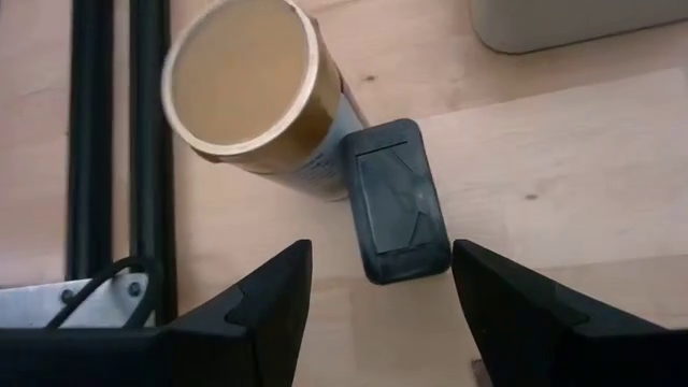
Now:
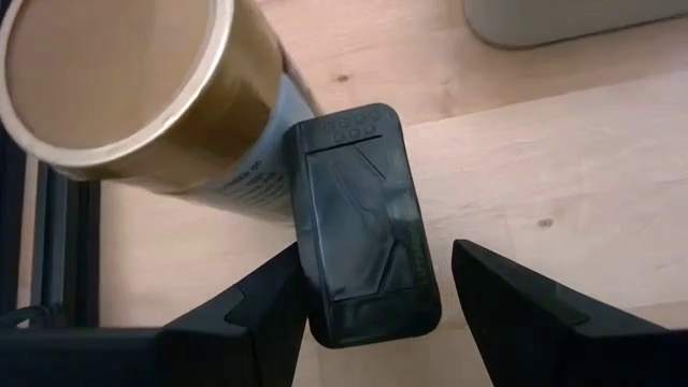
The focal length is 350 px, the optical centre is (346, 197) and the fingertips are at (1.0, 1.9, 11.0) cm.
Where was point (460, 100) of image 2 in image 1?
[466, 96]
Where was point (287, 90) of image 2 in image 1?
[344, 105]
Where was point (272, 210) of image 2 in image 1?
[321, 187]
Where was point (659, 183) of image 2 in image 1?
[626, 167]
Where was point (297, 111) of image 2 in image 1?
[350, 121]
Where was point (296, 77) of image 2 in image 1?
[349, 96]
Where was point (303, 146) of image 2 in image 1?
[354, 151]
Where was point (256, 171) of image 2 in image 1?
[318, 160]
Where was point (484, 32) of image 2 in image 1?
[488, 41]
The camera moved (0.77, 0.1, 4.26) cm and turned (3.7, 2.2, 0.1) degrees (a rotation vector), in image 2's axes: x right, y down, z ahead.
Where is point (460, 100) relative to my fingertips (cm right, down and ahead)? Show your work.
Match in image 1: (466, 96)
Lens distortion: small
Without the rotation = (466, 96) rotated by (-3.7, -2.2, -0.1) degrees = (449, 121)
Parallax in y = 121 - 100 = 21 px
Pixels from centre = 121 - 197 = -76 px
Depth = (focal length * move down - pixels from centre * move ahead) / parallax = (350 * 0.1 - (-76) * 4.26) / 21 = (35 - (-323.76)) / 21 = 358.76 / 21 = 17.1 cm
Right of the camera = (x - centre x) * depth / focal length = (460 - 346) * 17.1 / 350 = 5.6 cm
Down from the camera = (y - centre y) * depth / focal length = (100 - 197) * 17.1 / 350 = -4.7 cm
Offset = (right, down, depth) - fingertips = (5.6, -4.7, 17.1) - (1.0, 1.9, 11.0) = (4.6, -6.6, 6.1) cm
Would the fingertips close on that exact spot? no
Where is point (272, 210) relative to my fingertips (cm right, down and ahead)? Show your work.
Match in image 1: (321, 187)
Lens distortion: small
Without the rotation = (321, 187) rotated by (-3.7, -2.2, -0.1) degrees = (307, 210)
Parallax in x = 307 - 272 = 35 px
Pixels from centre = 307 - 346 = -39 px
Depth = (focal length * move right - pixels from centre * move ahead) / parallax = (350 * 0.77 - (-39) * 4.26) / 35 = (269.5 - (-166.14)) / 35 = 435.64 / 35 = 12.4 cm
Right of the camera = (x - centre x) * depth / focal length = (272 - 346) * 12.4 / 350 = -2.6 cm
Down from the camera = (y - centre y) * depth / focal length = (210 - 197) * 12.4 / 350 = 0.5 cm
Offset = (right, down, depth) - fingertips = (-2.6, 0.5, 12.4) - (1.0, 1.9, 11.0) = (-3.6, -1.4, 1.4) cm
Would the fingertips close on that exact spot? no
